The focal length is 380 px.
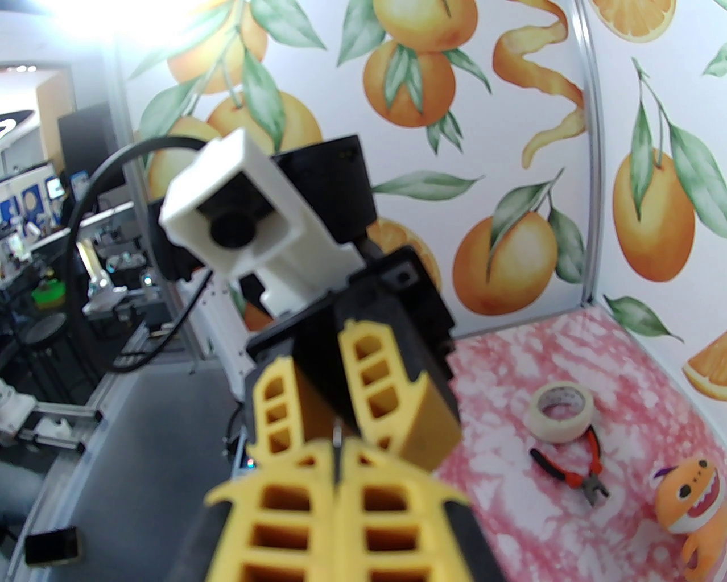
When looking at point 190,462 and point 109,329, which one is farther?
point 109,329

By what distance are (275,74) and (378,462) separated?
72.2cm

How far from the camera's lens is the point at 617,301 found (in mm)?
760

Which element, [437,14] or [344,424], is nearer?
[344,424]

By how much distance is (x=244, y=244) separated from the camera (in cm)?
13.7

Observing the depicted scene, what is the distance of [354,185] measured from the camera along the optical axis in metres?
0.220

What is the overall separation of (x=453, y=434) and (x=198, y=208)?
11.6 cm

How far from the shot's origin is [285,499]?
2.67 inches

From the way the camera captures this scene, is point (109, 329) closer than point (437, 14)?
No

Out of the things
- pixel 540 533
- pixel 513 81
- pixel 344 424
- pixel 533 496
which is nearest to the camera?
pixel 344 424

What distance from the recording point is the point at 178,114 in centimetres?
63.1

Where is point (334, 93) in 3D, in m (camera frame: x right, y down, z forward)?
(-0.051, -0.371, 0.646)

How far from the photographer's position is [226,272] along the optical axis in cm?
14.2

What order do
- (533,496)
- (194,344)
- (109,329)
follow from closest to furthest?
1. (533,496)
2. (194,344)
3. (109,329)

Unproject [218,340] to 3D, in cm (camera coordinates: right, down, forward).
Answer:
(-19.4, 6.8, 48.3)

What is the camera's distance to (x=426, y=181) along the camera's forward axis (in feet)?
2.418

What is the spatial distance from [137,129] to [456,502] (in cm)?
83.9

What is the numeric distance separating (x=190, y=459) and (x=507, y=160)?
0.860m

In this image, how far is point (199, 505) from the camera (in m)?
0.493

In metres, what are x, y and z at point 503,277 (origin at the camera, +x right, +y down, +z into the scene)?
(0.328, -0.029, 0.849)

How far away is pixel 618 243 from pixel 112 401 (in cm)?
126.5

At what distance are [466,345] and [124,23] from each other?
40.54 inches

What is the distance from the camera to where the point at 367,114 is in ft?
2.194
